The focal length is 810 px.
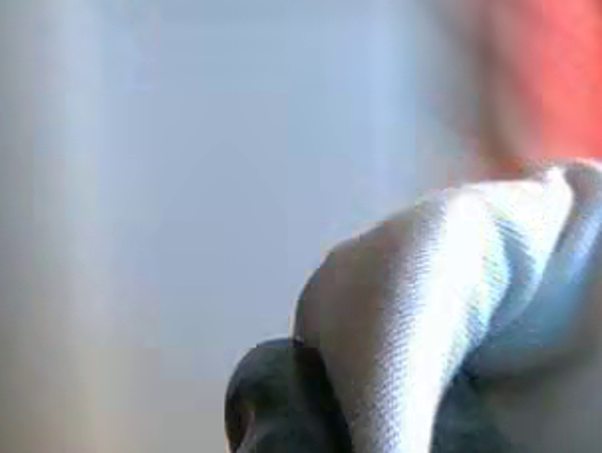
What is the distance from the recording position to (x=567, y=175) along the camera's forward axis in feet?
0.306

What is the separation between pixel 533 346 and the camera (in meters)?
0.090

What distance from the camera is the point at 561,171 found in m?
0.094

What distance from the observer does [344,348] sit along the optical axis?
7.3cm

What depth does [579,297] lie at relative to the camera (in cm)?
8.8

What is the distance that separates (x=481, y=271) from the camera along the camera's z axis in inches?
3.13

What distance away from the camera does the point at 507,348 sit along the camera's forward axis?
3.56 inches

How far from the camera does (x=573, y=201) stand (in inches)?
3.54
